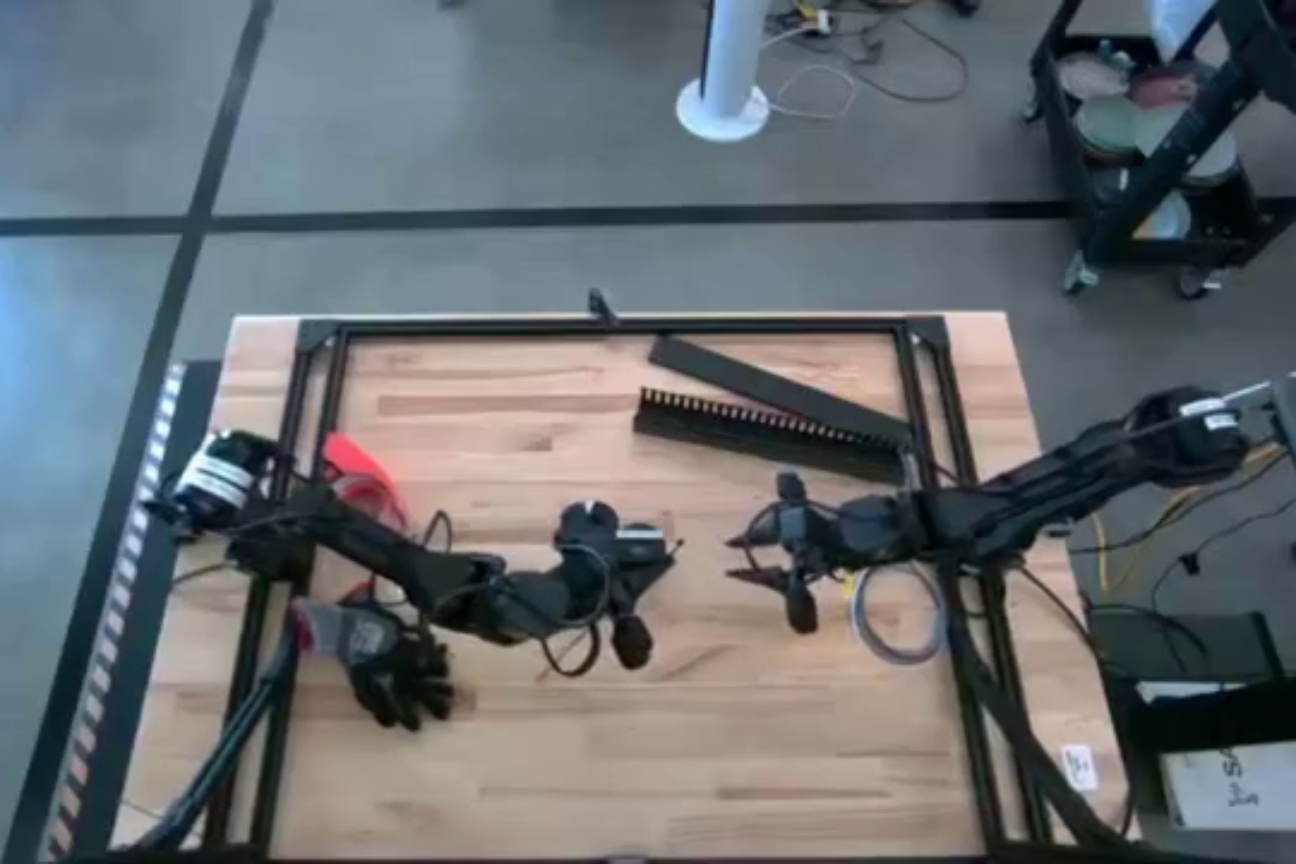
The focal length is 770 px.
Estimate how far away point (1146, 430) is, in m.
0.743
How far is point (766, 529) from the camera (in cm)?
92.6
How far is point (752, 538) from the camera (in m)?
0.936
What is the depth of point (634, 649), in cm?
76.4
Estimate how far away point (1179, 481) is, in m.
0.705
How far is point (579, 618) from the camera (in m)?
0.805
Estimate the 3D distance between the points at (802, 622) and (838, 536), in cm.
10.7
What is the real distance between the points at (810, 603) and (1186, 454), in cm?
38.5
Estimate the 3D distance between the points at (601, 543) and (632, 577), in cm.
7.0
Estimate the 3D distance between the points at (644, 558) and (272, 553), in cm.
43.5
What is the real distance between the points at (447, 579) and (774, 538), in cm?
40.6
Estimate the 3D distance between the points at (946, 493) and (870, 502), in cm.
10.1
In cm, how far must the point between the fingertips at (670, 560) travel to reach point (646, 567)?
2.9
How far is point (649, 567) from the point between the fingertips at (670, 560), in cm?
3.3
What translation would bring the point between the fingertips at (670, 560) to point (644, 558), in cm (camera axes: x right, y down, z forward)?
-3.0, -0.5, -1.2
